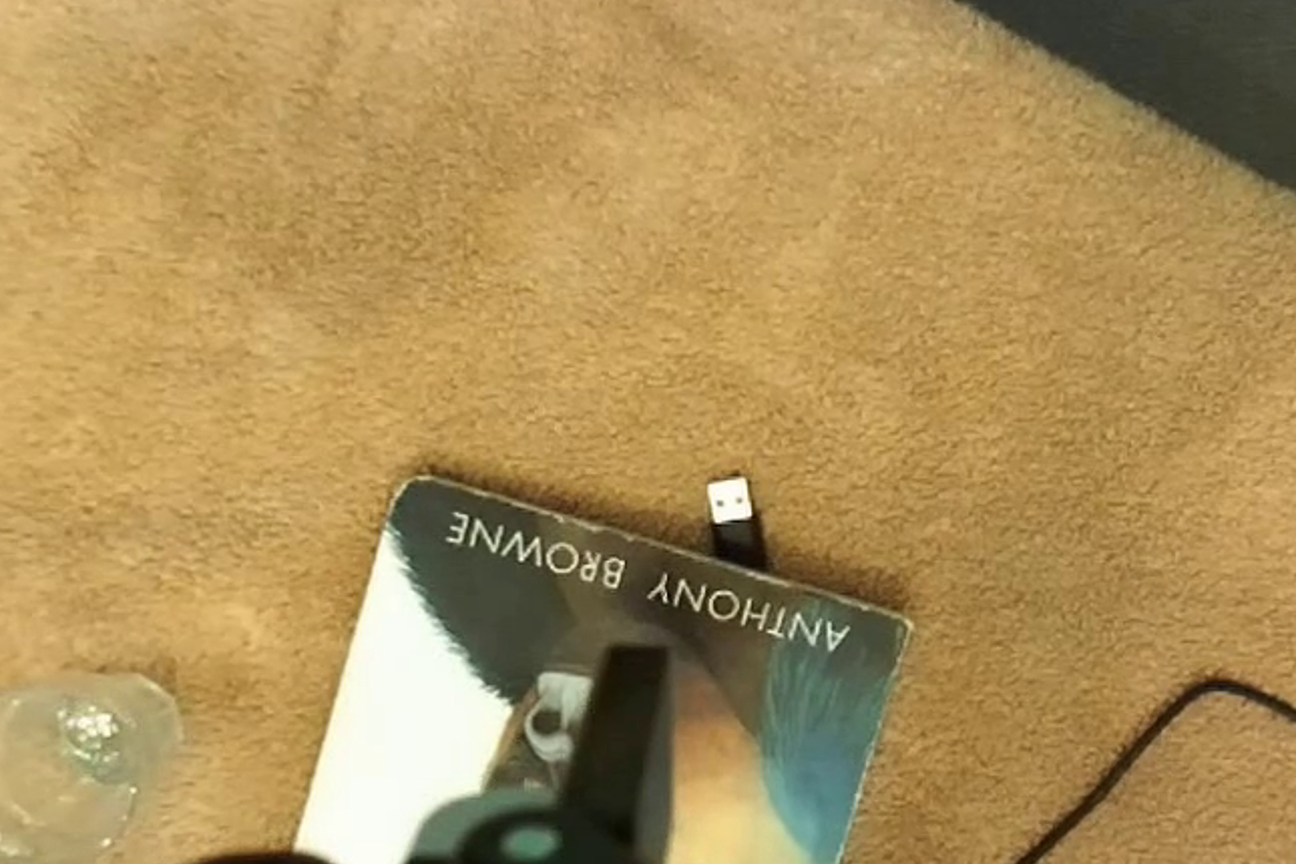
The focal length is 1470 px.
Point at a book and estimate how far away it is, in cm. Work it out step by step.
Position in the image: (517, 589)
Opposite edges: (344, 669), (853, 817)
Size in the image = sqrt((853 - 344)**2 + (817 - 669)**2) = 530 px
Actual size ~ 16.1 cm
Depth = focal length * actual size / size in the image = 1470 * 16.1 / 530 = 44.7 cm
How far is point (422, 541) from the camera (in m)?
0.44
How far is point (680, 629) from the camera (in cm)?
44.6
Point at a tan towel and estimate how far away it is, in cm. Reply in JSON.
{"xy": [133, 177], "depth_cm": 43.6}
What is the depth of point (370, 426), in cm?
44.6
